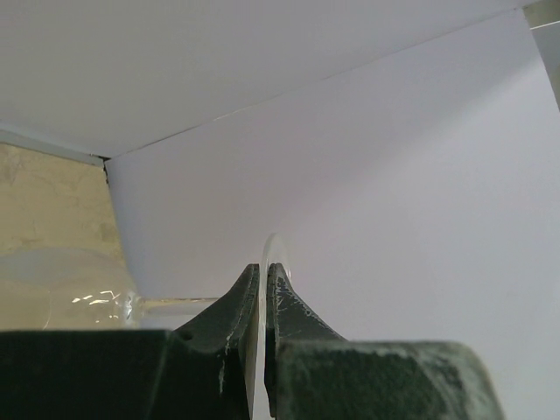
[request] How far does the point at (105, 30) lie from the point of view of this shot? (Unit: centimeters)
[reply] about 41.5 centimeters
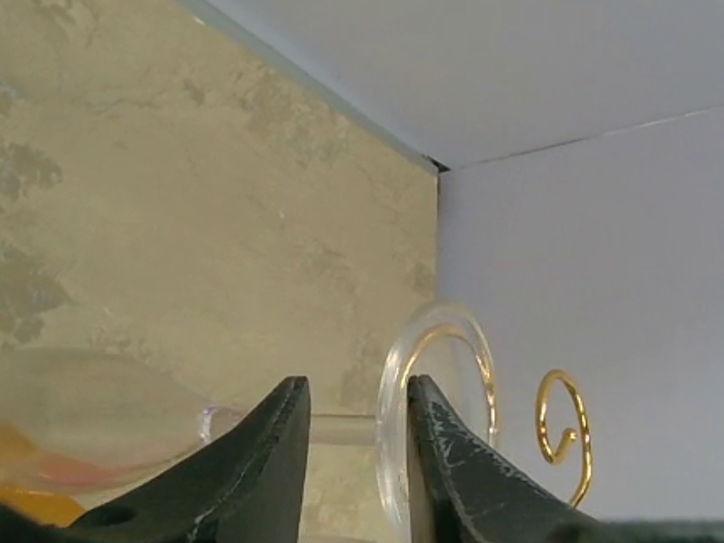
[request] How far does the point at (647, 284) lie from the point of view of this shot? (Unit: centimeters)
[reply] about 73.7 centimeters
